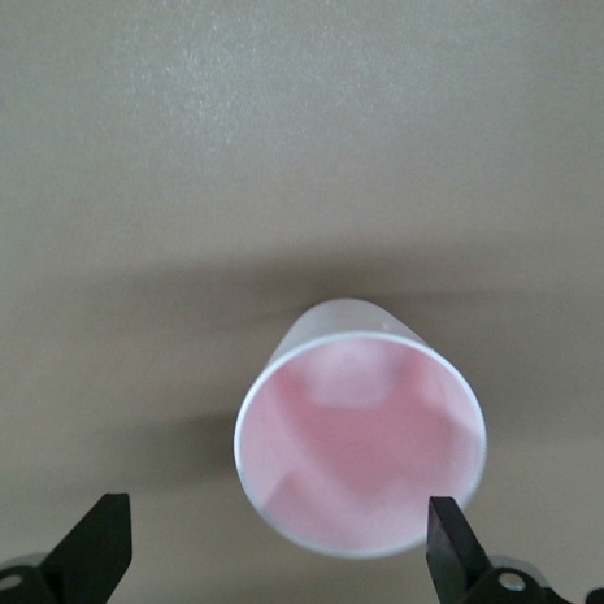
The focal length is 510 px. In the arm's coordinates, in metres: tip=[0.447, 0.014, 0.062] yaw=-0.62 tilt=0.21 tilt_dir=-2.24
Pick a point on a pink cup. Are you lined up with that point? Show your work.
Pink cup: pixel (356, 461)
Going straight down, the gripper lands at: (281, 507)
Error right in the image ≈ 0.027 m
Error up in the image ≈ -0.005 m, after correcting for the viewing angle (in raw pixels, the point is above the landing spot)
Image right, in the arm's axes = (cos(yaw), sin(yaw)) = (cos(-0.62), sin(-0.62)) = (0.814, -0.581)
Image up, in the arm's axes = (-sin(yaw), cos(yaw)) = (0.581, 0.814)
Move = error right × image right + error up × image up = 0.027 × (0.814, -0.581) + (-0.005) × (0.581, 0.814) = (0.019, -0.020) m
New position = tip + move = (0.447, 0.014) + (0.019, -0.020) = (0.466, -0.006) m
Length of the move = √(0.019² + (-0.020)²) = 0.028 m
Lined up (within 0.02 m)? 0.028 ≥ 0.02, so no
